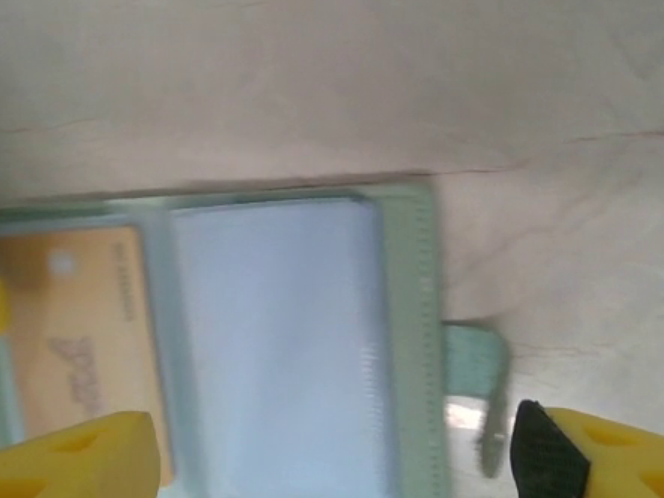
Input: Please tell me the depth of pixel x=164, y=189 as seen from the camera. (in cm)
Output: 18.2 cm
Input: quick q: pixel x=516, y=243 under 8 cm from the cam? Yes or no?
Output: No
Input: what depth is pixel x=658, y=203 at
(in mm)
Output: 153 mm
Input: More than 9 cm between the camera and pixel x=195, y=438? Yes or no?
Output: Yes
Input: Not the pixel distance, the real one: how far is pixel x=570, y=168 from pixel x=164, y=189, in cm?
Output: 11.9 cm
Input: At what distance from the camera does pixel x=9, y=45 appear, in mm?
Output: 183 mm
